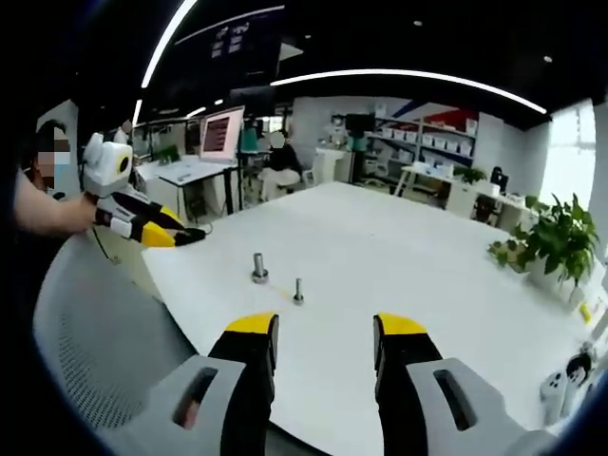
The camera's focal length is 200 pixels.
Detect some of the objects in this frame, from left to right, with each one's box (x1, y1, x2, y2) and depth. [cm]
1. white desk: [137, 156, 238, 219], 62.3 cm
2. white desk: [143, 182, 585, 456], 51.7 cm
3. computer monitor: [200, 106, 244, 162], 74.8 cm
4. metal bolt: [252, 253, 269, 284], 40.6 cm
5. white storage bin: [399, 150, 412, 162], 451.1 cm
6. green potted plant: [453, 166, 487, 185], 236.6 cm
7. white storage bin: [460, 142, 472, 157], 348.8 cm
8. white storage bin: [466, 119, 478, 136], 323.2 cm

